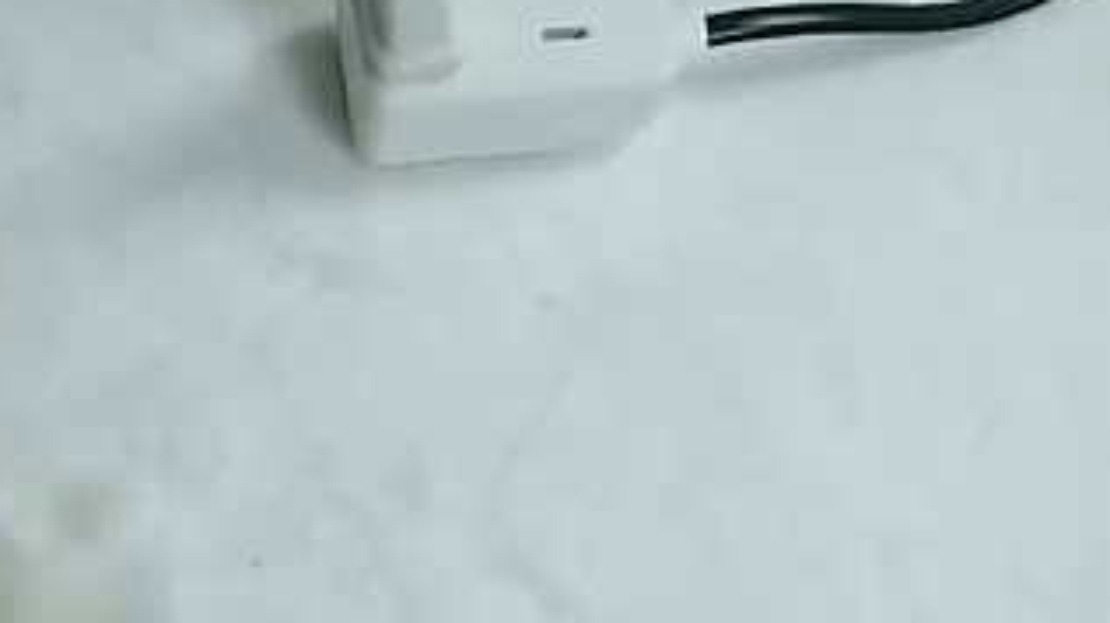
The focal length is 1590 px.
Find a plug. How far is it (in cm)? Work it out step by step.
Location: (572, 33)
Opposite edges: (343, 57), (703, 26)
Size in the image = √((703 − 343)² + (57 − 26)²) = 361 px
Actual size ≈ 5.8 cm
Distance = focal length × actual size / size in the image = 1590 × 5.8 / 361 = 25.5 cm
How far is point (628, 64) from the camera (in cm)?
23.7
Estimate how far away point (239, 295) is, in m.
0.240
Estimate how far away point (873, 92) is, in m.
0.263
